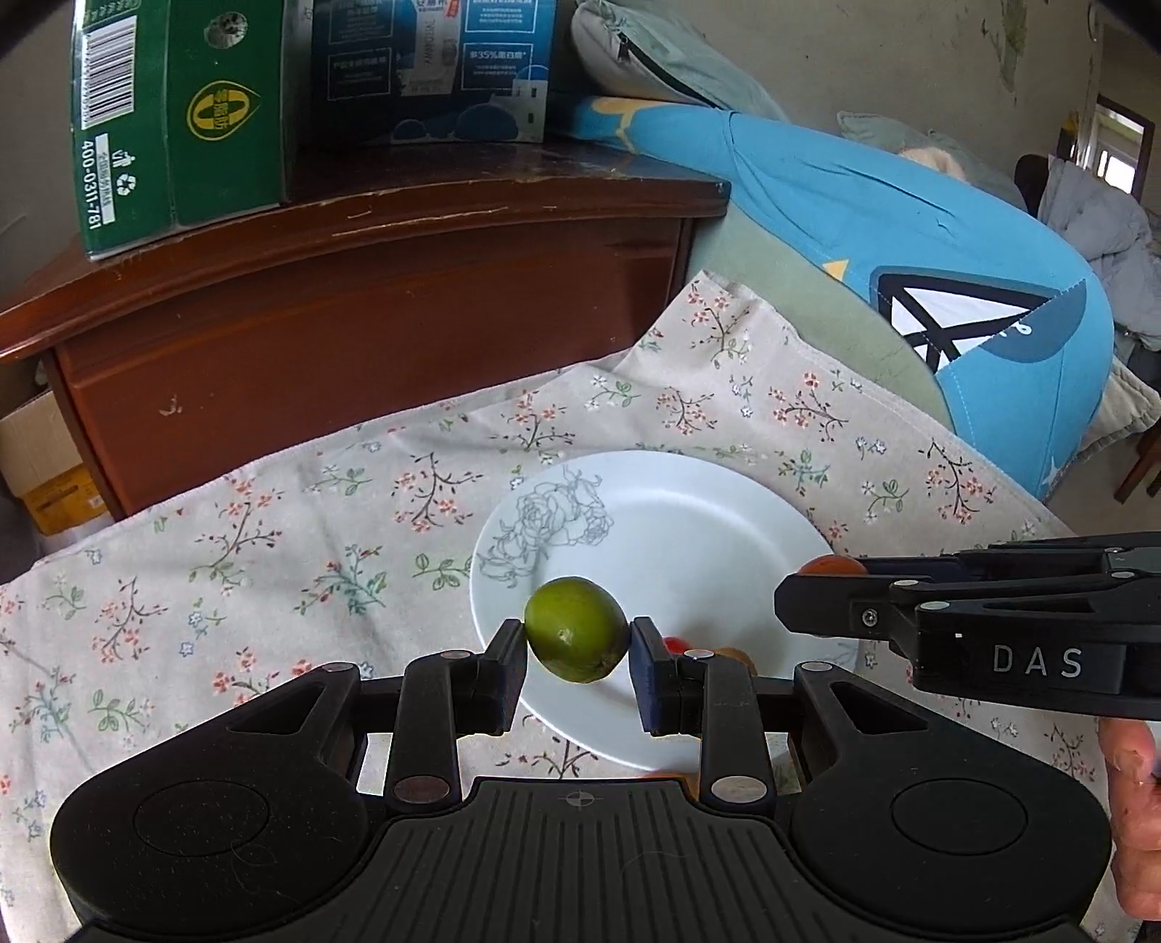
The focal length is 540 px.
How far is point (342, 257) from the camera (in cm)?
25.1
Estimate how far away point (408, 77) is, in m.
0.367
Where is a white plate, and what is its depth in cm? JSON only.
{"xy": [687, 542], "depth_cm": 30.3}
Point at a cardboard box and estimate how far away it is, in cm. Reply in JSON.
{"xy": [397, 70], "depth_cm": 35.9}
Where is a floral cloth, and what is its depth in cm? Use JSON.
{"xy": [332, 548], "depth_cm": 27.3}
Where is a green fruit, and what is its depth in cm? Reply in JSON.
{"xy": [574, 627], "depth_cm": 14.1}
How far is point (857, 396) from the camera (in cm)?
30.8
